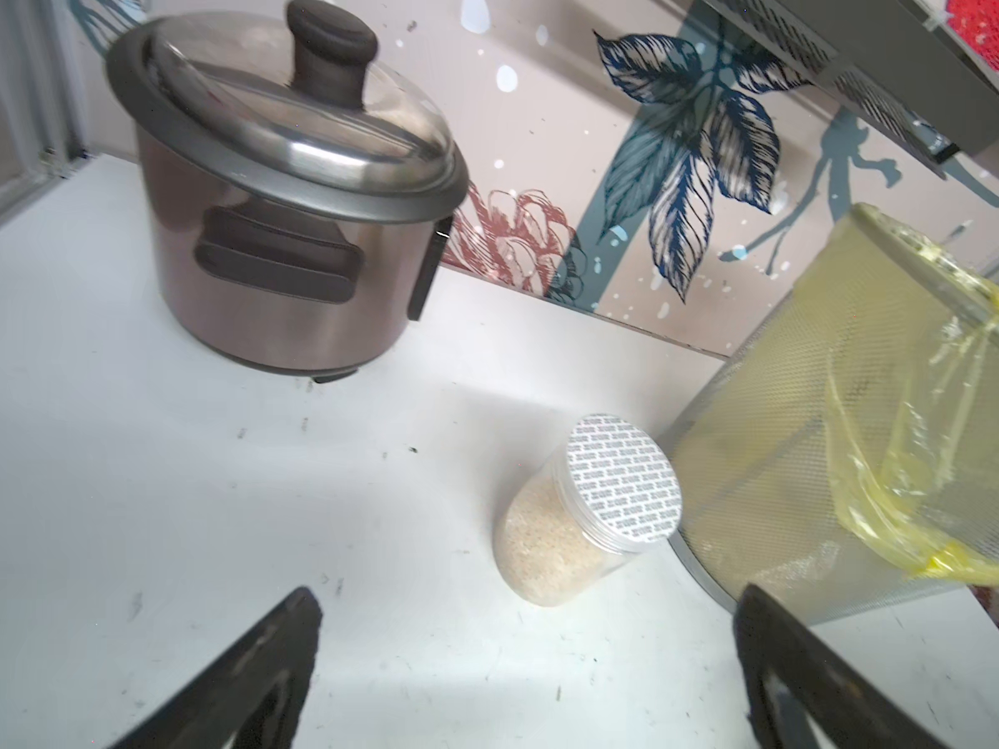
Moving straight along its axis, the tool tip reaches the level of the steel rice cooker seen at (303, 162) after 181 mm.
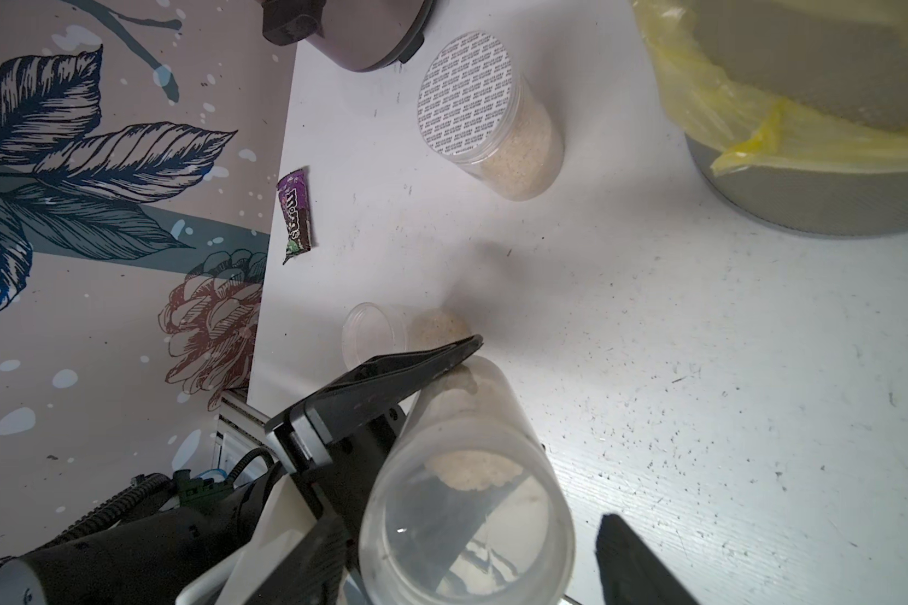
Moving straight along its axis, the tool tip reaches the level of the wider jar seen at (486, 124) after 230 mm.
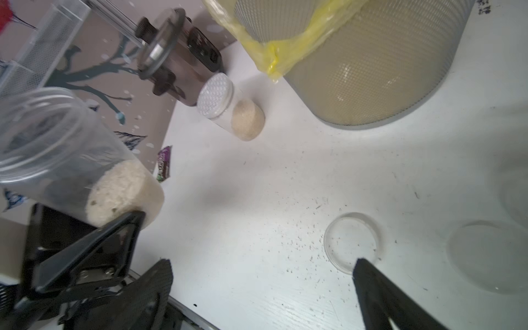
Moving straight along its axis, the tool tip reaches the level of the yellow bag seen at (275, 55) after 143 mm.
